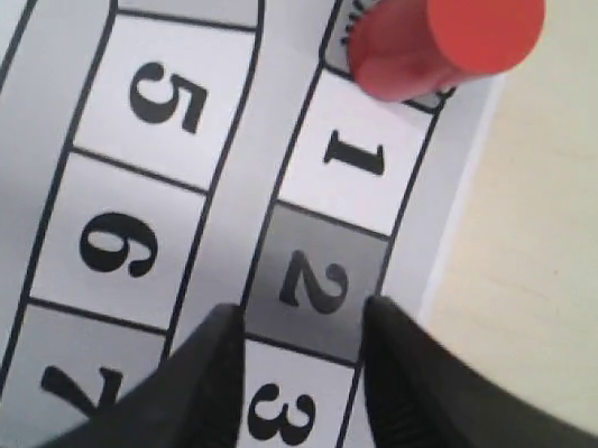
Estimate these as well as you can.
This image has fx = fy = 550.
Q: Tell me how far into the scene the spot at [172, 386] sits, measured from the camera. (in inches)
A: 3.2 inches
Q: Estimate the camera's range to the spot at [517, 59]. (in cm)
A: 14.3 centimetres
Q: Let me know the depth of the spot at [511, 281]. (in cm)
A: 21.4 centimetres
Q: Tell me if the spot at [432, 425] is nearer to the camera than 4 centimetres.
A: no
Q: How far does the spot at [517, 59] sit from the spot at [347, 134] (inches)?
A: 2.5 inches
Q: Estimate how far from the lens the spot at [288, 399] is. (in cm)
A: 19.3 centimetres
